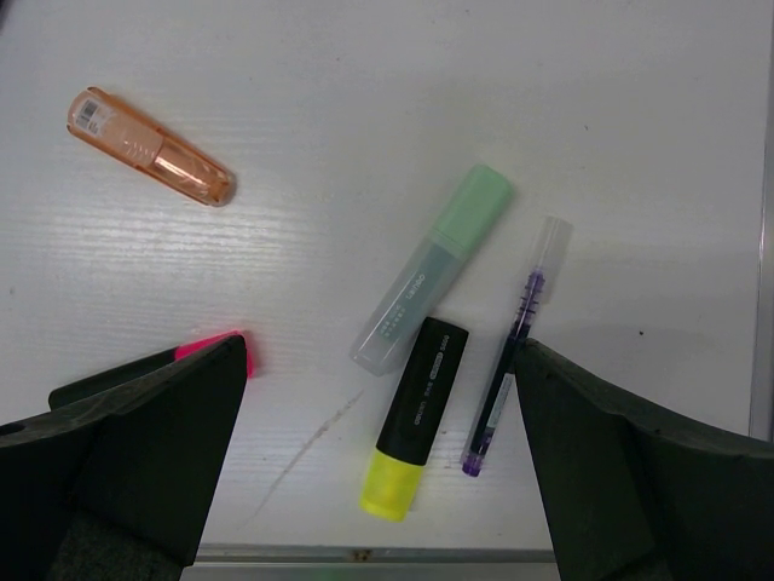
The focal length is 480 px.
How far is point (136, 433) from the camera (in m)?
0.088
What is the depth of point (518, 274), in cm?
25.0
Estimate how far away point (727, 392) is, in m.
0.254
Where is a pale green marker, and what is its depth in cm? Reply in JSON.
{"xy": [485, 193], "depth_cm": 23.1}
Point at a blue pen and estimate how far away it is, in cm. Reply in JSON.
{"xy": [554, 235], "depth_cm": 24.9}
